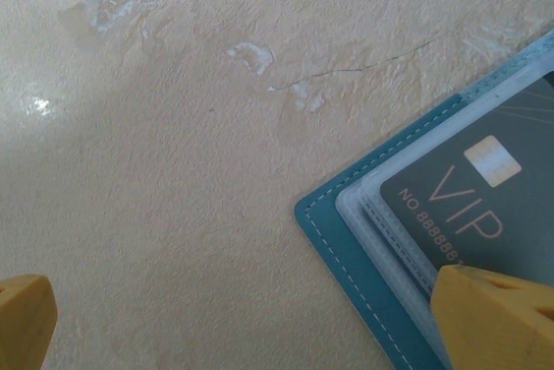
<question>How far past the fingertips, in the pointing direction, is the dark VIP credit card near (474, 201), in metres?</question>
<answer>0.012 metres</answer>
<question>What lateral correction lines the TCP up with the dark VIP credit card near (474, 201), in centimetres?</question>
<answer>6.0 centimetres right</answer>
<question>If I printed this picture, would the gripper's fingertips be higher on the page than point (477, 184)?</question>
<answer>no</answer>
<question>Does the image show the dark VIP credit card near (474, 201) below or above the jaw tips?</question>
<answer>above</answer>
